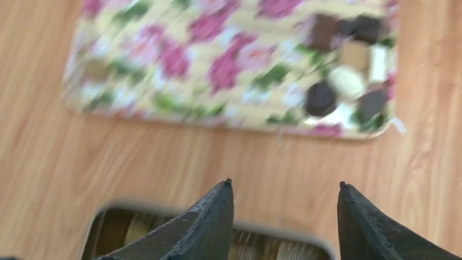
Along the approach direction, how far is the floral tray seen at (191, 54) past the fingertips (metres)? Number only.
0.214
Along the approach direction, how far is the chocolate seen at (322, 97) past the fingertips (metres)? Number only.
0.175
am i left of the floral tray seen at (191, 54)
No.
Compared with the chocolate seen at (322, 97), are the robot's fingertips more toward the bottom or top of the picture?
Bottom.
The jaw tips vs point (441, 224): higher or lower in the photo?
Higher.
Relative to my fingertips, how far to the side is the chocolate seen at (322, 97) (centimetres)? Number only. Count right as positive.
3.1
